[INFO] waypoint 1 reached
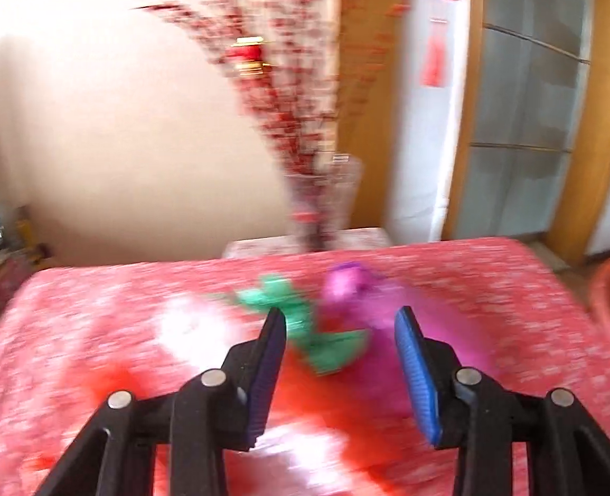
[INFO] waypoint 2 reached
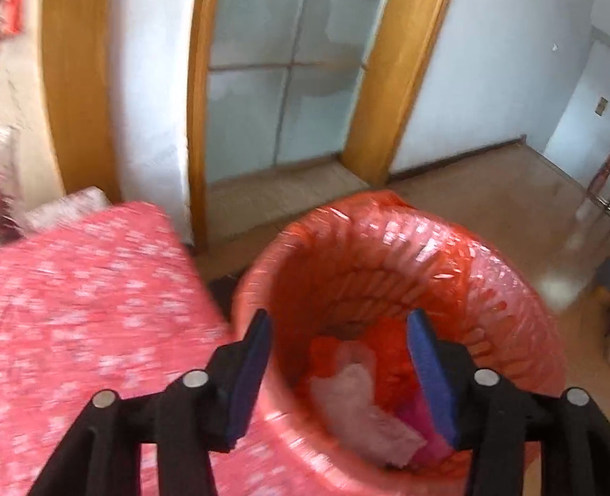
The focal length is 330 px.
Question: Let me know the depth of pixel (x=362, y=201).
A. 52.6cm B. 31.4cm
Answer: B

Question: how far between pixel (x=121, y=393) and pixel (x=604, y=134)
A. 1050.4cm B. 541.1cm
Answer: B

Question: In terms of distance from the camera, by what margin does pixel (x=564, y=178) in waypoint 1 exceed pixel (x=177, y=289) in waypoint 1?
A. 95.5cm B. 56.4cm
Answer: A

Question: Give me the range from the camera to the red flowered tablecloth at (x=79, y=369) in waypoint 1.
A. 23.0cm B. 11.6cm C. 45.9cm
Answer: A

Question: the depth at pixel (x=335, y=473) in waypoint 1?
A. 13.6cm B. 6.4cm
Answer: A

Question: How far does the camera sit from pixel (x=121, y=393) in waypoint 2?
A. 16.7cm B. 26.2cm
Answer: A

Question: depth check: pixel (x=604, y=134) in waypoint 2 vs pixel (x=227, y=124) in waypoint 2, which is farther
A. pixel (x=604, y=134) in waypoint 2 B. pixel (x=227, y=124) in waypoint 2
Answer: A

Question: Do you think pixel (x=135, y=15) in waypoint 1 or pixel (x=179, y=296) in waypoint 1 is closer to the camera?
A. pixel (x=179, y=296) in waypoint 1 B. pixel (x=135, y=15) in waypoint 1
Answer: A

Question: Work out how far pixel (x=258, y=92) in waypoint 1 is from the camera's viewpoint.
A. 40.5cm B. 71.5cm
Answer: A

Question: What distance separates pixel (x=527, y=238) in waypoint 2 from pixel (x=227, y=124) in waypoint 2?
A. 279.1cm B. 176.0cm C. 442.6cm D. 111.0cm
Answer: B

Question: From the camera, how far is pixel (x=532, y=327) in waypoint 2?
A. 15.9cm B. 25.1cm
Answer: B

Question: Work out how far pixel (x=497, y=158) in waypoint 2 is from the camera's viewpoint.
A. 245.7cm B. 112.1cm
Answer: A

